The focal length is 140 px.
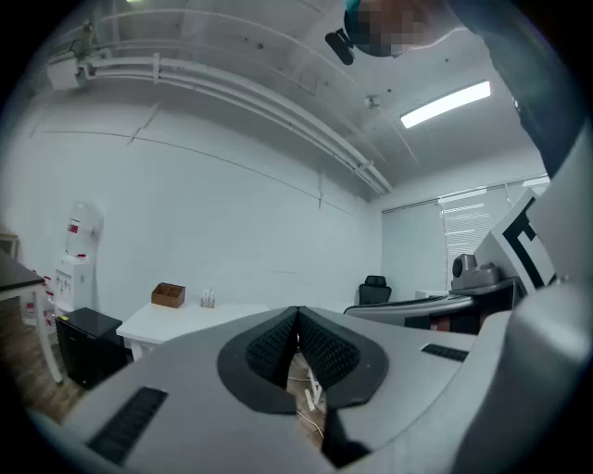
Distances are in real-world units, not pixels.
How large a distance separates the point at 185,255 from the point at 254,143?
1477 mm

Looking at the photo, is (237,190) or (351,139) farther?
(351,139)

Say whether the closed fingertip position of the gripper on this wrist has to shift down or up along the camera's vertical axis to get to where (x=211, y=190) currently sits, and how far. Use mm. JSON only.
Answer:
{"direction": "up", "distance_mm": 512}

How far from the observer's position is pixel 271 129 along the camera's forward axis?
1660 millimetres

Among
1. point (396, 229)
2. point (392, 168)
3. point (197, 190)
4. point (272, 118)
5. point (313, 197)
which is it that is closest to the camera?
point (197, 190)

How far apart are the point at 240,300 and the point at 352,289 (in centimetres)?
174.5

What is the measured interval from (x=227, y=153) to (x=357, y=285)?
8.793 ft

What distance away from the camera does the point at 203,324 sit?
0.602 m

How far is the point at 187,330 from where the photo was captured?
491 mm

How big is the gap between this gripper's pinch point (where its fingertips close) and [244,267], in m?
1.326

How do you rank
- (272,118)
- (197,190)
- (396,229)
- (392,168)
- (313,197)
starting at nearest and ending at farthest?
(197,190) < (272,118) < (313,197) < (396,229) < (392,168)

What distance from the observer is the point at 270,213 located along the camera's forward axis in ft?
4.992

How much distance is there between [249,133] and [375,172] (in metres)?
1.940

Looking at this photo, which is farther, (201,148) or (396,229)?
(396,229)

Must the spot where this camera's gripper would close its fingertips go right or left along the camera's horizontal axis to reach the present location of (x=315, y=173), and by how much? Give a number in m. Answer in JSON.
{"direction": "right", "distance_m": 0.275}

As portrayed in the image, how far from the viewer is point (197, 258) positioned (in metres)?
1.081

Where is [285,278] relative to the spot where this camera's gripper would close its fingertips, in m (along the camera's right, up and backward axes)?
(-0.132, -0.408, -1.422)

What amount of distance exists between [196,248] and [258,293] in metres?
0.731

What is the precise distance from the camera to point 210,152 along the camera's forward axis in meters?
1.209

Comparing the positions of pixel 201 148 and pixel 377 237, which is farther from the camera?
pixel 377 237

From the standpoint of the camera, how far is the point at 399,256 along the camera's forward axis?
6.601 ft

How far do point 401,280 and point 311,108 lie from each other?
3122 mm

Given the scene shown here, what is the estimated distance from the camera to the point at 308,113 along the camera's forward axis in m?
1.218

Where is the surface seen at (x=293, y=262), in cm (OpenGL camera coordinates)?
(-4.2, -29.4, -160.9)

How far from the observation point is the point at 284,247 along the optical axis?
1.573 m

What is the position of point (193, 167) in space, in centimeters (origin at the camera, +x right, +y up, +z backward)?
(-101.8, 69.2, -110.5)

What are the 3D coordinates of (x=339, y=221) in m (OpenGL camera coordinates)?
(0.671, 0.246, -2.139)
